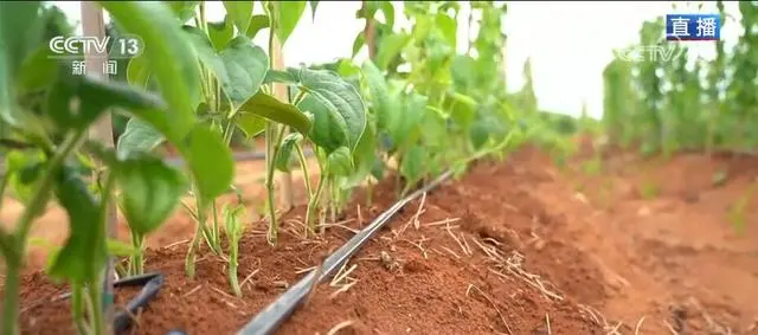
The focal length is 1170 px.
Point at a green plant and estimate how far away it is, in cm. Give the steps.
Position in the image: (233, 240)
Opposite edges: (233, 207), (235, 294)
Span in pixels = √((235 - 233)² + (294 - 207)²) = 87 px
True span ≈ 12.5 cm
Depth = focal length · true span / span in pixels = 1170 · 12.5 / 87 = 168.1 cm
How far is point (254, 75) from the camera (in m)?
1.488
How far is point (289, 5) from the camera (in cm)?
183.0
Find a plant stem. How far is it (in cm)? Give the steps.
Position in the image: (270, 181)
Opposite edges: (269, 121), (272, 244)
Span in pixels = √((272 - 269)² + (244 - 121)²) = 123 px
True span ≈ 19.5 cm
Depth = focal length · true span / span in pixels = 1170 · 19.5 / 123 = 185.5 cm
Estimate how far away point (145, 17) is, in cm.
116.2
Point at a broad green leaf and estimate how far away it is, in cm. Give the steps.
Position in the image: (92, 100)
Opposite edges: (47, 102), (159, 98)
Span in pixels = √((159 - 47)² + (102 - 98)²) = 112 px
True span ≈ 11.3 cm
Depth = focal length · true span / span in pixels = 1170 · 11.3 / 112 = 118.0 cm
